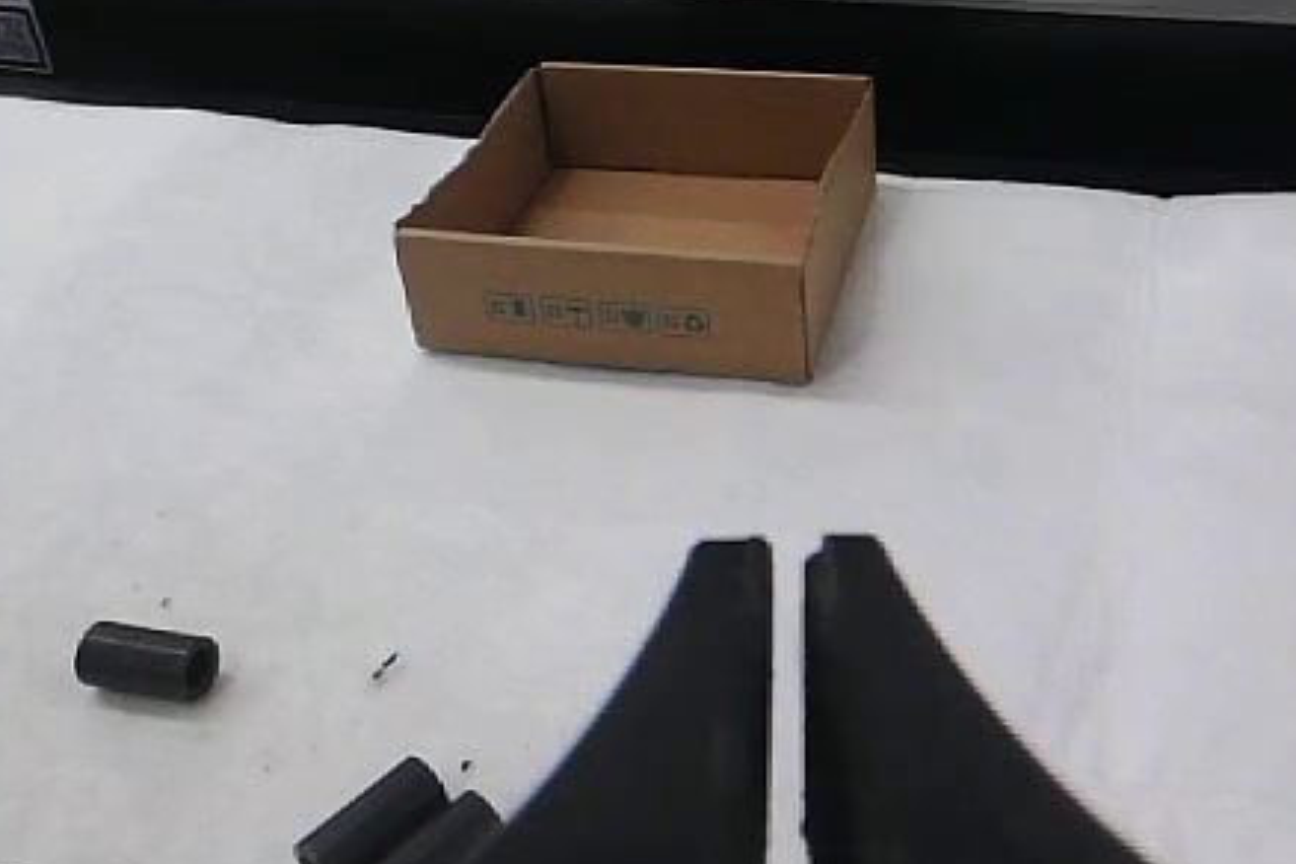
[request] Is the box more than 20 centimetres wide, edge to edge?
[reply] no
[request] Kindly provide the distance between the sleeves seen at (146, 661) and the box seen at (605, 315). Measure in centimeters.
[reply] 18.1 centimetres
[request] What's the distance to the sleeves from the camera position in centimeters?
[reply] 39.9 centimetres
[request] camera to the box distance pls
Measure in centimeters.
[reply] 51.2 centimetres
